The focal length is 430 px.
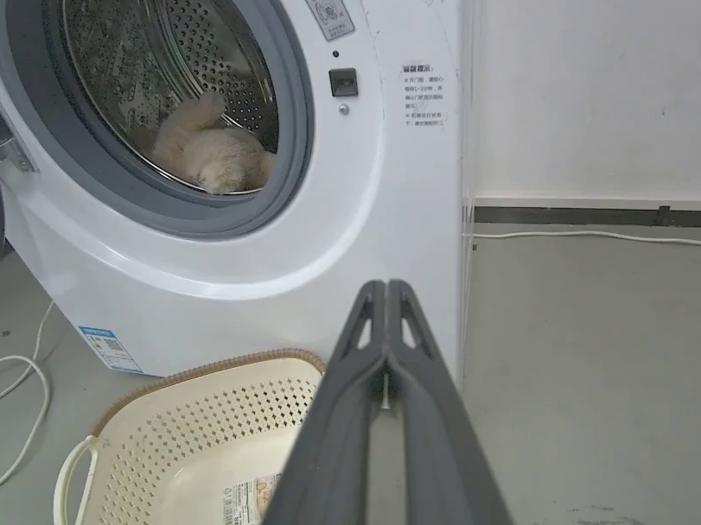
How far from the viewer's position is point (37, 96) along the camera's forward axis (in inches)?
19.75

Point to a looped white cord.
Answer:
[46, 400]

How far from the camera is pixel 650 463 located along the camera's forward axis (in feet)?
1.76

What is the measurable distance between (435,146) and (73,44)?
1.518 feet

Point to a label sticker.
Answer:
(250, 500)

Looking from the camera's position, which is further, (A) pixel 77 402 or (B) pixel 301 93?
(A) pixel 77 402

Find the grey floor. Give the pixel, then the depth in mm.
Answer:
(690,393), 598 mm

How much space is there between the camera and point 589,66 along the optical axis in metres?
0.76

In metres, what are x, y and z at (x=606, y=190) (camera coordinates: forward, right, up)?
(0.866, 0.530, 0.153)

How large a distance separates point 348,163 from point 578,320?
1.839 feet

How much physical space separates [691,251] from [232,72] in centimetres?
91.6

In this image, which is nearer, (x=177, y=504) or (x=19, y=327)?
(x=177, y=504)

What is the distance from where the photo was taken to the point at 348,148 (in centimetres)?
41.9

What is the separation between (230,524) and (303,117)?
0.54m

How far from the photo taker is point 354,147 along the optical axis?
16.33 inches

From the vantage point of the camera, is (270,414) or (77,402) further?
(77,402)

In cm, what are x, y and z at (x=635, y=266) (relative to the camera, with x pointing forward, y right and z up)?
(80.9, 56.5, -0.5)

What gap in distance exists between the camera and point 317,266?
503 millimetres

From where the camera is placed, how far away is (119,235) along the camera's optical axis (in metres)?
0.59

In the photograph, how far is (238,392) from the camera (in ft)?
2.03
